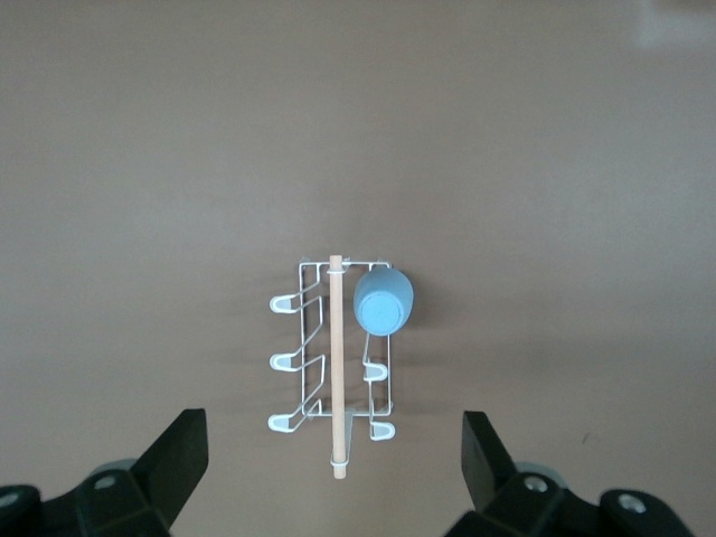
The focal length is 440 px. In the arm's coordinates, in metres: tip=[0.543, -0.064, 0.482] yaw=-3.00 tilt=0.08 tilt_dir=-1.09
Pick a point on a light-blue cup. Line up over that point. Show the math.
Light-blue cup: pixel (384, 290)
Spot straight below the gripper: (361, 325)
Error right in the image ≈ 0.027 m
Error up in the image ≈ 0.039 m
Image right, in the arm's axes = (cos(yaw), sin(yaw)) = (cos(-3.00), sin(-3.00)) = (-0.990, -0.141)
Image up, in the arm's axes = (-sin(yaw), cos(yaw)) = (0.141, -0.990)
Move = error right · image right + error up · image up = 0.027 · (-0.990, -0.141) + 0.039 · (0.141, -0.990) = (-0.021, -0.042) m
New position = tip + move = (0.543, -0.064) + (-0.021, -0.042) = (0.522, -0.106) m
Length of the move = √((-0.021)² + (-0.042)²) = 0.047 m
Lined up before the move (within 0.02 m)? 0.047 ≥ 0.02, so no
